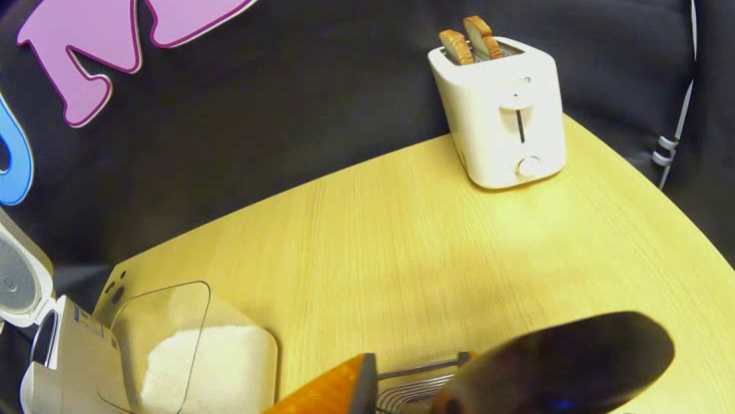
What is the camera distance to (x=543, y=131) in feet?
0.967

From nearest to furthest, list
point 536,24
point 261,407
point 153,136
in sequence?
1. point 261,407
2. point 536,24
3. point 153,136

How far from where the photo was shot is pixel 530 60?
0.861ft

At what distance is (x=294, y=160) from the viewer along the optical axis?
0.522m

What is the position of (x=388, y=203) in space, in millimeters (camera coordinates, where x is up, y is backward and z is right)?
(5, -434, 28)

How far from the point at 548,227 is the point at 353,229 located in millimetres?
240

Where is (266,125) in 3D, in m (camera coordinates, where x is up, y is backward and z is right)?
(0.139, -0.457, -0.153)

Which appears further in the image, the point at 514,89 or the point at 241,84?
the point at 241,84

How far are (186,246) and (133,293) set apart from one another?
0.599 ft

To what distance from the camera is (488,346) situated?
0.749 feet

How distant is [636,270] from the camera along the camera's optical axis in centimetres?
20.8

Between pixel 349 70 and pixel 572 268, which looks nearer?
pixel 572 268

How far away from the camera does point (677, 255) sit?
0.192 meters

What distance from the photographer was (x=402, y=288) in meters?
0.314

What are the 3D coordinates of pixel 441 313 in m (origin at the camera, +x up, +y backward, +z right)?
(-0.109, -0.272, 0.066)

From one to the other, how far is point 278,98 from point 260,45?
0.315 feet

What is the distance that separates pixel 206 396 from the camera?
0.593 feet

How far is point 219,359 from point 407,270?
211 millimetres

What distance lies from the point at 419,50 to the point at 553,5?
0.224m

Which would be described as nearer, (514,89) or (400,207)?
(514,89)

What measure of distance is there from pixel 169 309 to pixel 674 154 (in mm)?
838

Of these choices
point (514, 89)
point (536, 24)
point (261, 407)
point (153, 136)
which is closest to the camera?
point (261, 407)

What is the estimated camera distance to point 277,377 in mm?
279
